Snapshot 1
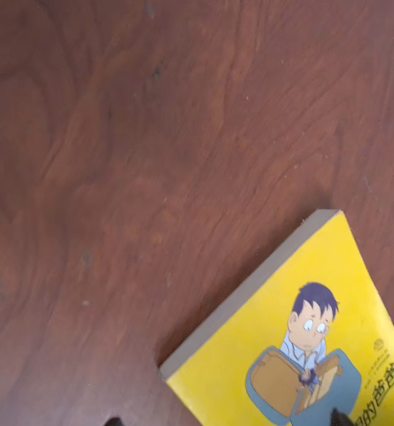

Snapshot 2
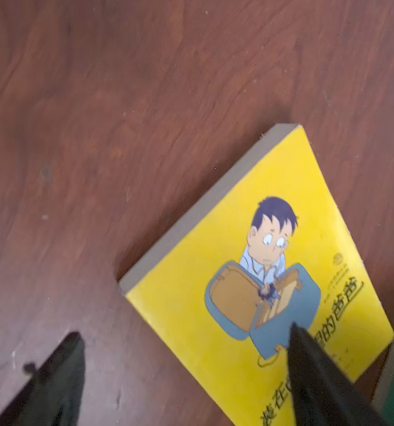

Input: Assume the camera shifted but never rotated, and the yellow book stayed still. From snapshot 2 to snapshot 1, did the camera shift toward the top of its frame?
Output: yes
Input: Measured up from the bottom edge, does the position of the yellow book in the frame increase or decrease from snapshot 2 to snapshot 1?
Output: decrease
